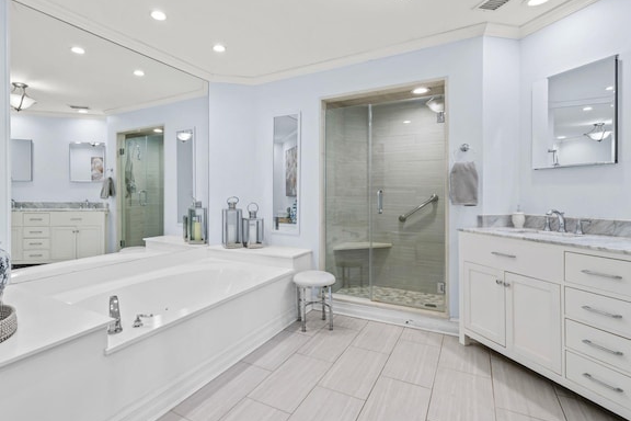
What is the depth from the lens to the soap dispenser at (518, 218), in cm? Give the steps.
Edges: (518, 204), (518, 229)
Physical size across the line of sight ~ 19.1 cm
Apparent size = 229 - 204 = 25 px
Focal length ~ 330 px
Depth = focal length * physical size / apparent size = 330 * 19.1 / 25 = 252.1 cm
